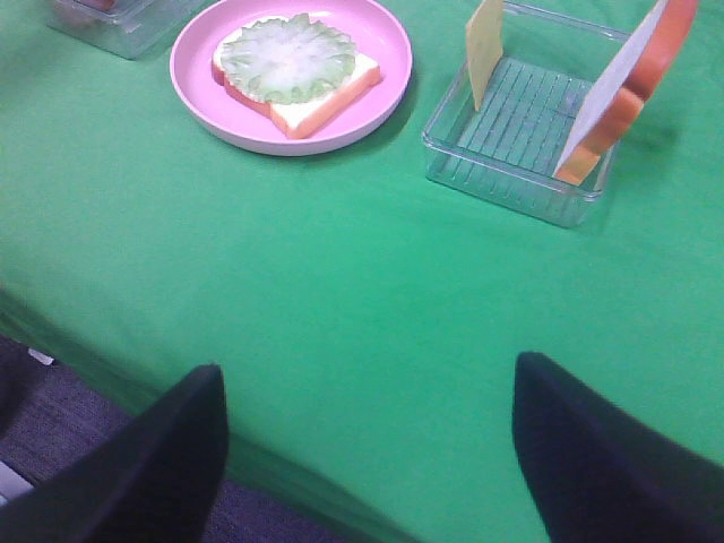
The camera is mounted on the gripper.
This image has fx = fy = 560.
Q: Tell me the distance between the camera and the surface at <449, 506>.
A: 0.320 metres
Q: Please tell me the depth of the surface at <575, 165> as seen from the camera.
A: 0.426 metres
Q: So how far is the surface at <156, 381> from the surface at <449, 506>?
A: 0.200 metres
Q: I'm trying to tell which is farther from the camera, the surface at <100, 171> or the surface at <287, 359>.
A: The surface at <100, 171>
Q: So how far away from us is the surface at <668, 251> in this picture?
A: 0.416 metres
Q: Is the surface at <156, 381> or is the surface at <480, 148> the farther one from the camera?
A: The surface at <480, 148>
